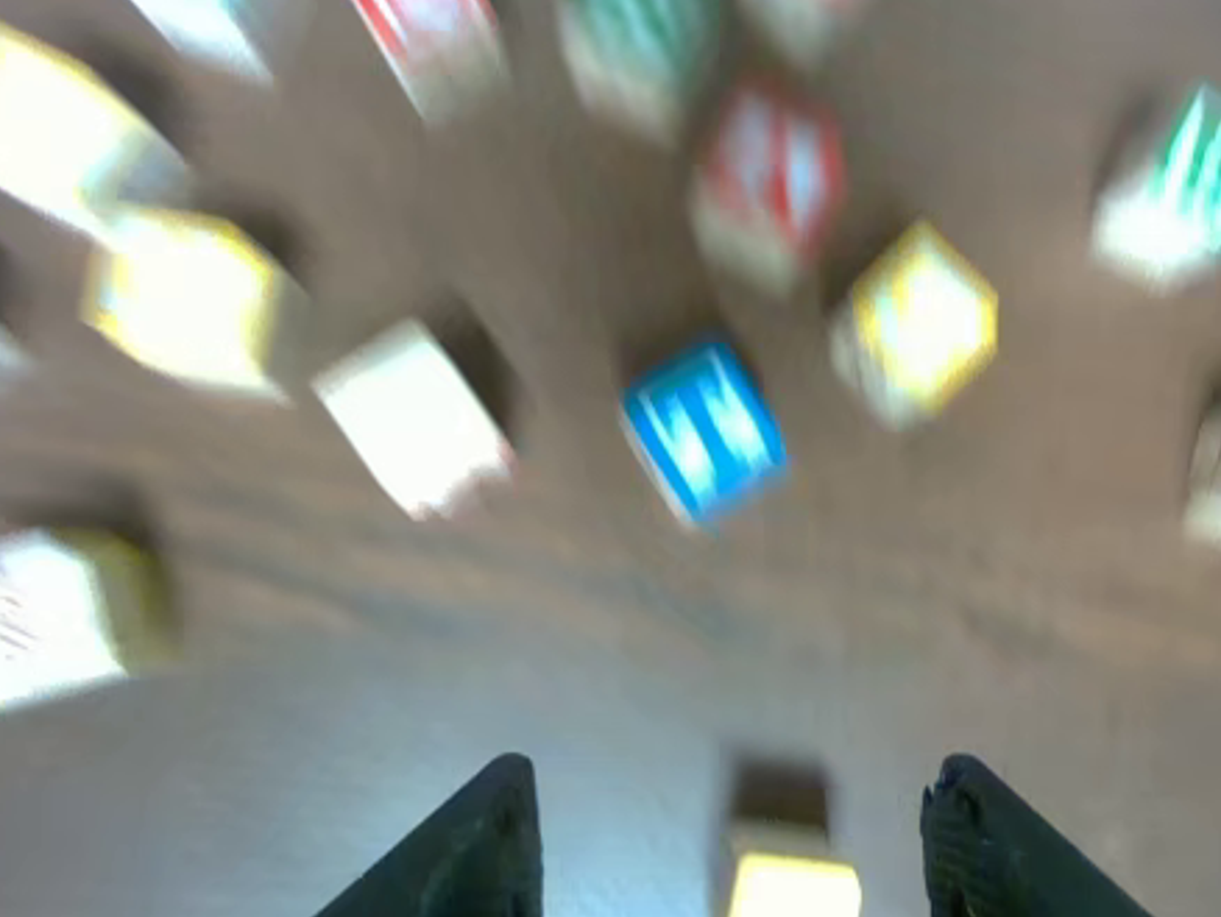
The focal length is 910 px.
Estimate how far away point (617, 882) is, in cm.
24.3
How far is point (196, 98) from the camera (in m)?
0.242
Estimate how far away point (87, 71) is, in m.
0.239
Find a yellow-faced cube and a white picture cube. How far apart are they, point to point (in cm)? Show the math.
Yellow-faced cube: pixel (915, 338), depth: about 23.3 cm
White picture cube: pixel (400, 399), depth: about 21.4 cm
Offset in the image plane: about 12.7 cm
Depth offset = 23.3 - 21.4 = 1.9 cm
Total distance = sqrt(offset in the image plane^2 + depth offset^2) = sqrt(12.7^2 + 1.9^2) = 12.8 cm
